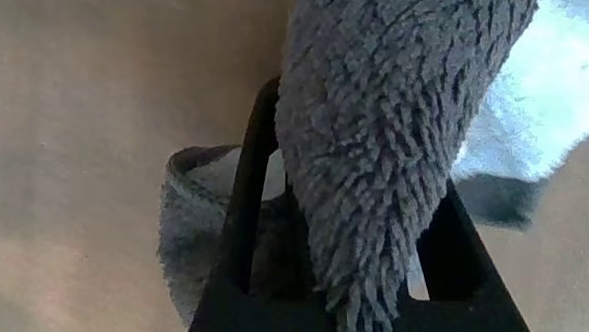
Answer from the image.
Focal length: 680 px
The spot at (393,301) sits 8.6 cm from the camera.
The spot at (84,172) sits 20.0 cm from the camera.
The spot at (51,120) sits 19.0 cm from the camera.
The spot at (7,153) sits 19.0 cm from the camera.
